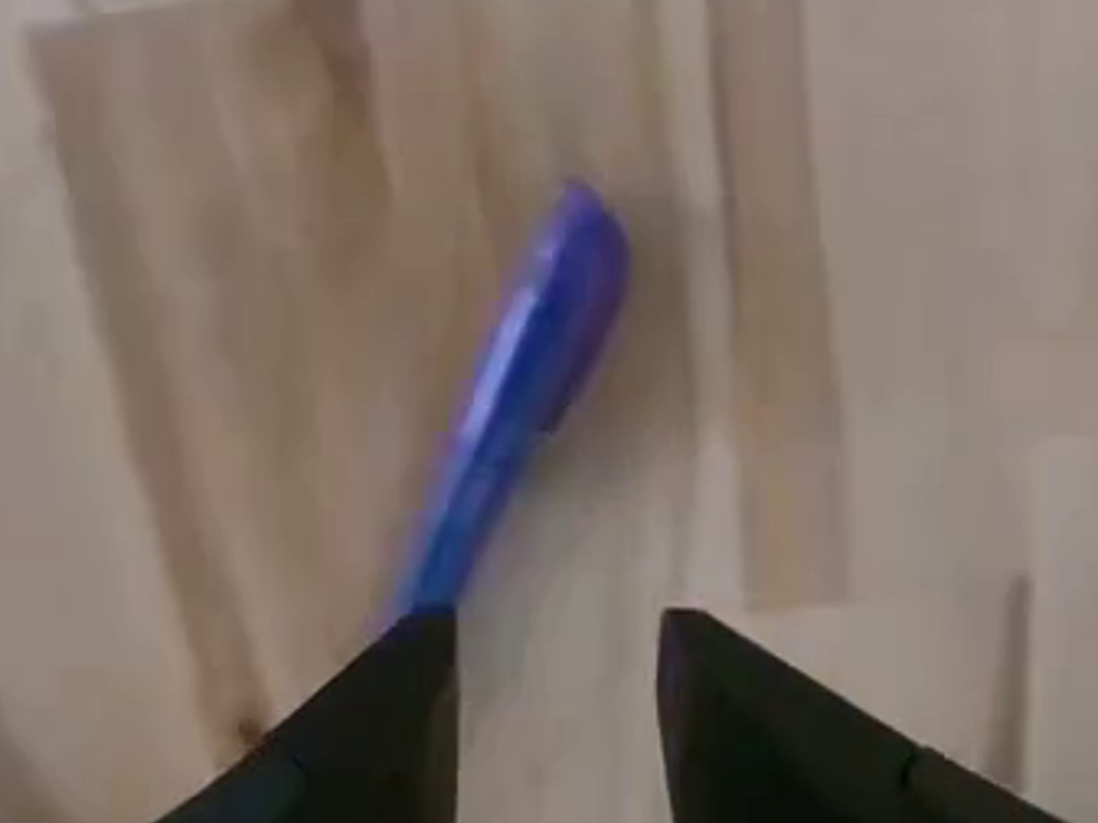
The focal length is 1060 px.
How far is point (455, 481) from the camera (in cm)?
15.5
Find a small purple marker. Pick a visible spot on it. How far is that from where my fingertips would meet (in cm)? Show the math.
Where the fingertips would meet: at (578, 664), depth ≈ 11.0 cm
Small purple marker: at (517, 390), depth ≈ 15.2 cm
Ahead = object depth − fingertip depth = 15.2 − 11.0 = 4.2 cm
Right of the fingertips ≈ -0.5 cm
Down from the fingertips ≈ -3.2 cm
Distance = √(ahead² + right² + down²) = √(4.2² + (-0.5)² + (-3.2)²) = 5.3 cm
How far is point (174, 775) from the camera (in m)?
0.17
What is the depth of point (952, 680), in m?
0.17
